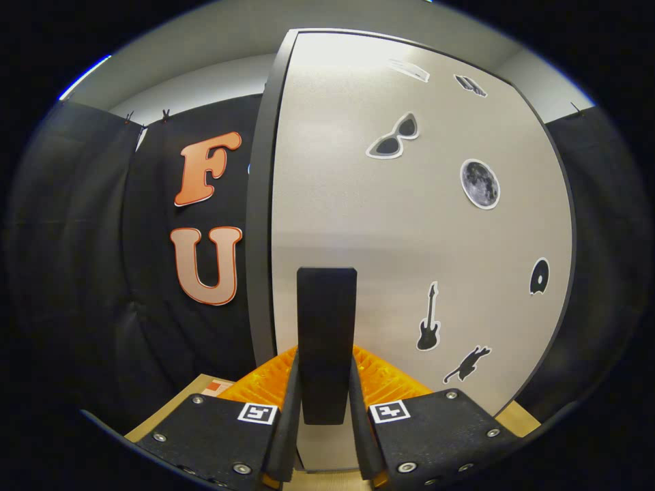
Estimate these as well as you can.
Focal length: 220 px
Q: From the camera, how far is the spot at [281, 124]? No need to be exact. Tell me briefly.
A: The spot at [281, 124] sits 0.15 meters from the camera.
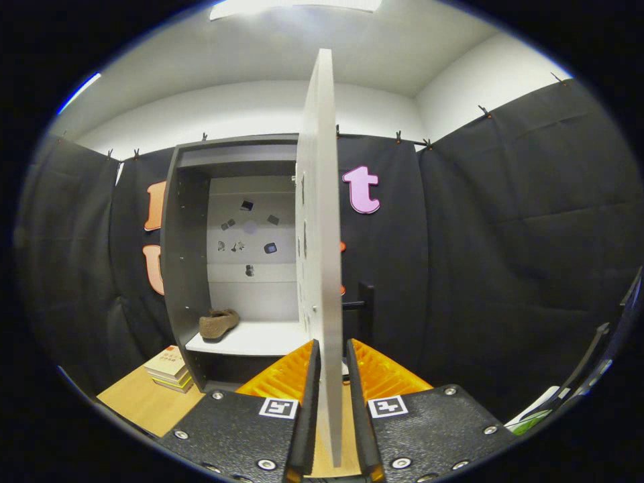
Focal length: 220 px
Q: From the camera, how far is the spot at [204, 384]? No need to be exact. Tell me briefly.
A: The spot at [204, 384] sits 0.42 meters from the camera.
